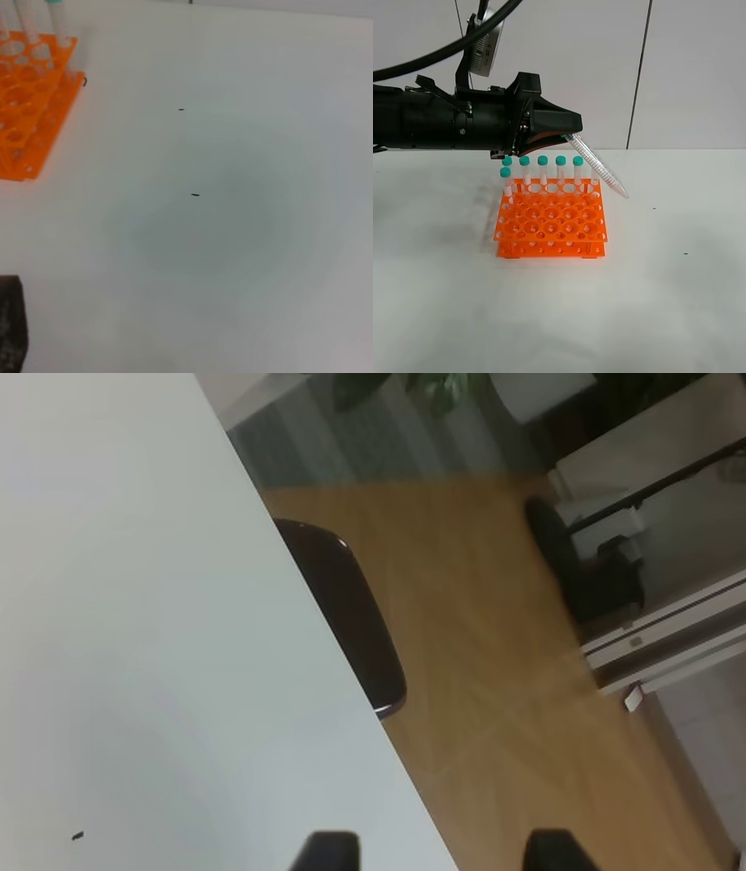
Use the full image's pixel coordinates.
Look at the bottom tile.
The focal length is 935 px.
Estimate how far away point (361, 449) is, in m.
2.662
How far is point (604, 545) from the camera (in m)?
4.082
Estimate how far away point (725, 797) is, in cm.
422.7
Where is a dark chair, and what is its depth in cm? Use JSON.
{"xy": [350, 628], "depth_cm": 121.2}
